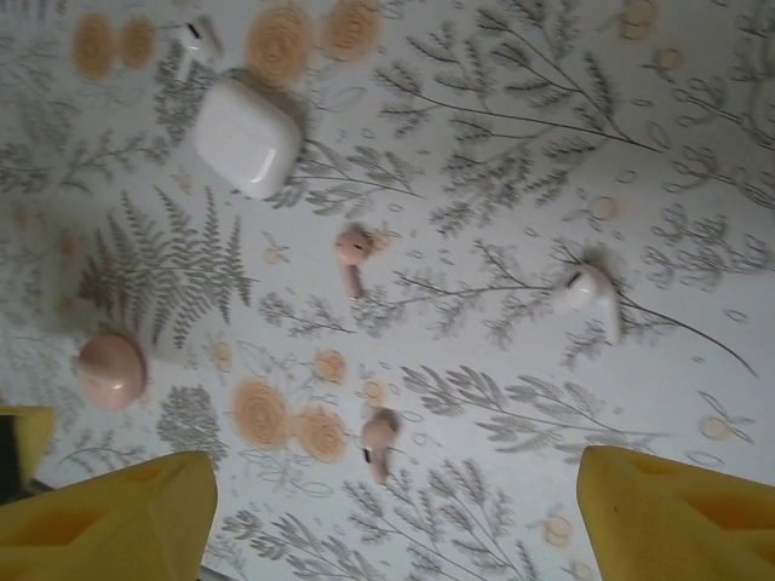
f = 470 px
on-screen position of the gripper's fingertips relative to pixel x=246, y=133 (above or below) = below
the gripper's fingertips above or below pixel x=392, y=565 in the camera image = above
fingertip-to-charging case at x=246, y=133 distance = 18 cm
